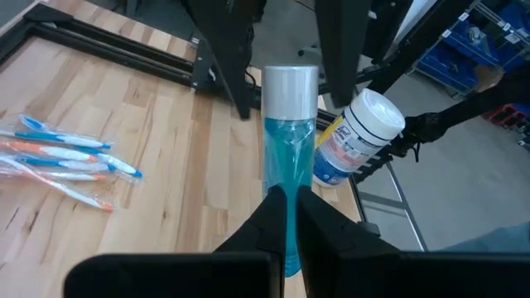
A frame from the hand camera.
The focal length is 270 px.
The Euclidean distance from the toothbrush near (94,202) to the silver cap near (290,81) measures 15.2 in.
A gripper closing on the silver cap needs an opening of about 0.9 in.
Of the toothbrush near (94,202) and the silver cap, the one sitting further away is the toothbrush.
